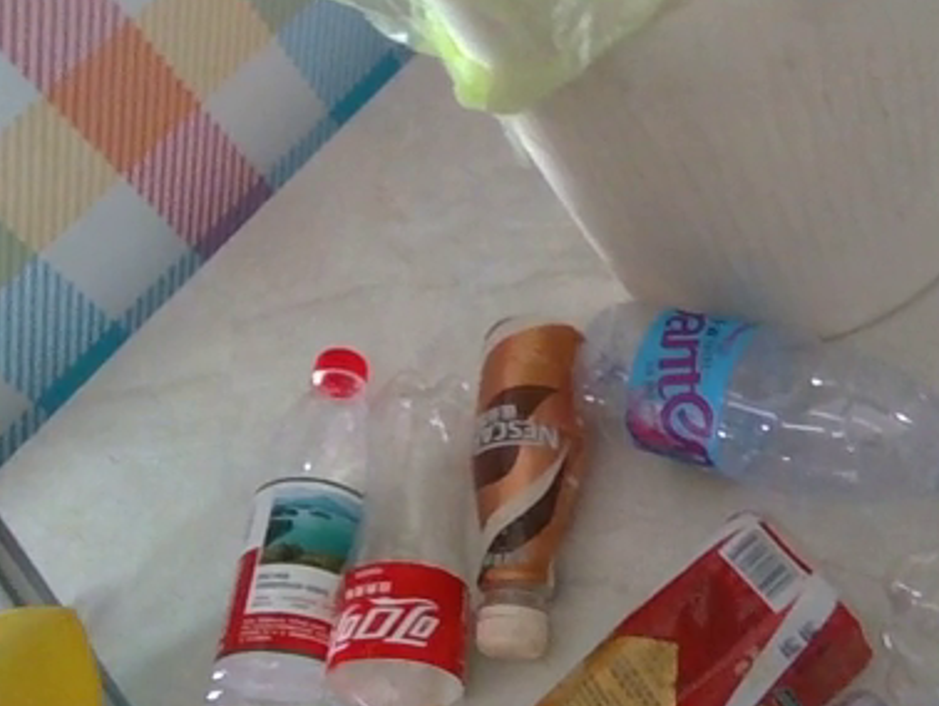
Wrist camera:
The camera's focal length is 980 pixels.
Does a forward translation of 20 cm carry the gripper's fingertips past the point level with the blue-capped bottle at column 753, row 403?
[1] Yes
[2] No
2

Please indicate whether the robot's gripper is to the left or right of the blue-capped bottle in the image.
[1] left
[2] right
1

